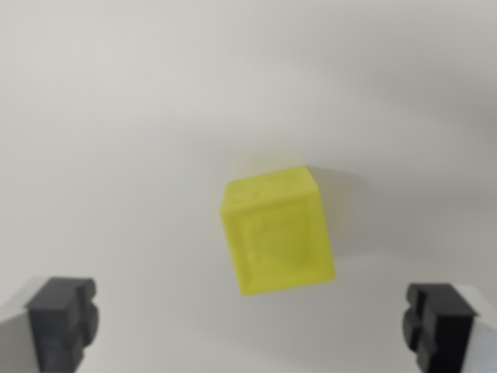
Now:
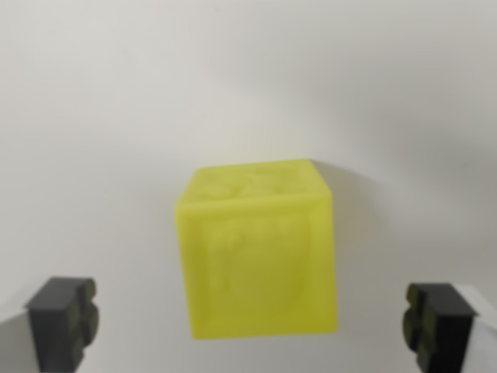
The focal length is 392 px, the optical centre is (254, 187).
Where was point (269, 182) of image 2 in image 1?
[277, 186]
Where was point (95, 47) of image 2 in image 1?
[148, 110]
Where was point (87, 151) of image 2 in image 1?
[150, 181]
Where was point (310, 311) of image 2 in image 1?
[316, 268]
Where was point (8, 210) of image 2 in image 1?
[101, 229]
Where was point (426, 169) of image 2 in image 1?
[390, 162]
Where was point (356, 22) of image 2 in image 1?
[323, 68]
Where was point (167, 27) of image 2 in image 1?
[195, 90]
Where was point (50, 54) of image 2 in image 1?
[119, 119]
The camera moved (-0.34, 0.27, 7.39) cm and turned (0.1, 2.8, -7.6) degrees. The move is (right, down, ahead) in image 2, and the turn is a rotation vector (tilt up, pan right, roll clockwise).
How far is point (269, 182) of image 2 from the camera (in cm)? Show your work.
Same point in image 1: (277, 186)
Lens distortion: small
With the camera's turn undone = (277, 186) rotated by (-0.1, -2.8, 7.6) degrees = (258, 188)
Parallax in x = 258 − 269 = -11 px
Pixels from centre = 258 − 254 = 4 px
Depth = (focal length × move right − pixels from centre × move ahead) ÷ parallax = (392 × (-0.34) − 4 × 7.39) ÷ (-11) = (-133.28 − 29.56) ÷ (-11) = -162.84 ÷ (-11) = 14.8 cm
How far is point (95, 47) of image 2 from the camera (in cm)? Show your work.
Same point in image 1: (148, 110)
Lens distortion: small
With the camera's turn undone = (148, 110) rotated by (-0.1, -2.8, 7.6) degrees = (139, 95)
Parallax in y = 95 − 47 = 48 px
Pixels from centre = 95 − 187 = -92 px
Depth = (focal length × move down − pixels from centre × move ahead) ÷ parallax = (392 × 0.27 − (-92) × 7.39) ÷ 48 = (105.84 − (-679.88)) ÷ 48 = 785.72 ÷ 48 = 16.4 cm
